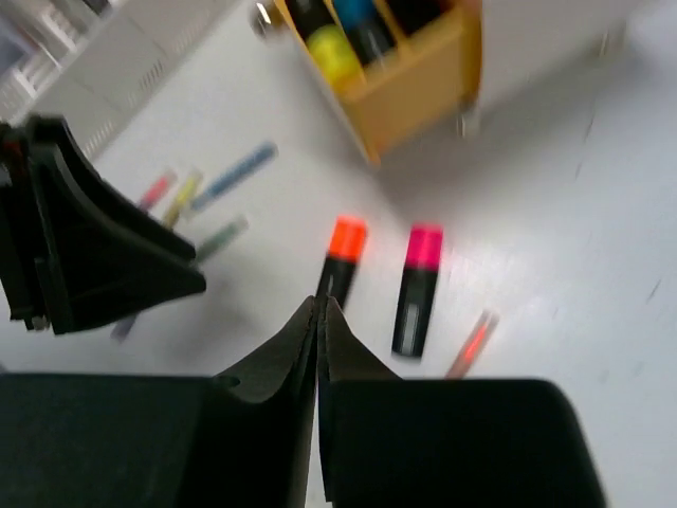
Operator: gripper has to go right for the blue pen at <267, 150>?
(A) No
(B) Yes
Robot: (A)
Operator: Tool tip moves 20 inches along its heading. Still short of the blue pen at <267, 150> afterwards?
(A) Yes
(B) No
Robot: (B)
